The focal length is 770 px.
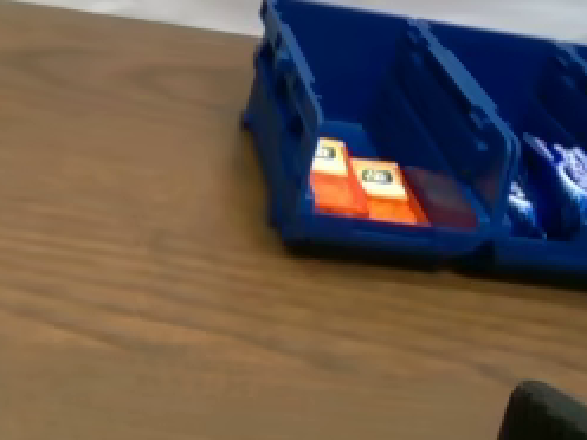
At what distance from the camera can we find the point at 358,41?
1.631ft

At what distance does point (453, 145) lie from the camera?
43.1 centimetres

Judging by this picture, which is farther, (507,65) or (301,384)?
(507,65)

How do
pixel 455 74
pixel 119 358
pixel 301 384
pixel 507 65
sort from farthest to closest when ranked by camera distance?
pixel 507 65 → pixel 455 74 → pixel 301 384 → pixel 119 358

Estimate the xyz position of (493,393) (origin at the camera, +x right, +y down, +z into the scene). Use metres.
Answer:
(0.084, 0.075, 0.374)

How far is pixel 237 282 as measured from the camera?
0.381 m

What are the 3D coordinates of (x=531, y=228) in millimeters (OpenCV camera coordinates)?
(116, 3, 428)

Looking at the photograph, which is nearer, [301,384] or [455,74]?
[301,384]

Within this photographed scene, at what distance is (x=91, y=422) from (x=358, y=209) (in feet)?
0.575

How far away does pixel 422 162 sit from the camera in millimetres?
455

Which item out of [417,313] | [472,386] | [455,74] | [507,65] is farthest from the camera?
[507,65]

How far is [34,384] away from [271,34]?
0.780 feet

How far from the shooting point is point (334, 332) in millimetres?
374

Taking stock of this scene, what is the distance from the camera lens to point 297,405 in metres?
0.331

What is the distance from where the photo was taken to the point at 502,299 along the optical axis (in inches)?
17.06

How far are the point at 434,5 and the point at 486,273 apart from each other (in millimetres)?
264

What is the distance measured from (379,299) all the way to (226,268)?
7.8 cm

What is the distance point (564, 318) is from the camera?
436mm

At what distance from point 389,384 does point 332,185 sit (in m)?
0.104

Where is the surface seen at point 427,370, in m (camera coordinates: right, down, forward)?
(0.057, 0.066, 0.373)

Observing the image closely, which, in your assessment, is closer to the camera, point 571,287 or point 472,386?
point 472,386

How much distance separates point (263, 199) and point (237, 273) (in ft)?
0.227

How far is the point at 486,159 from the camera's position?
1.329 ft
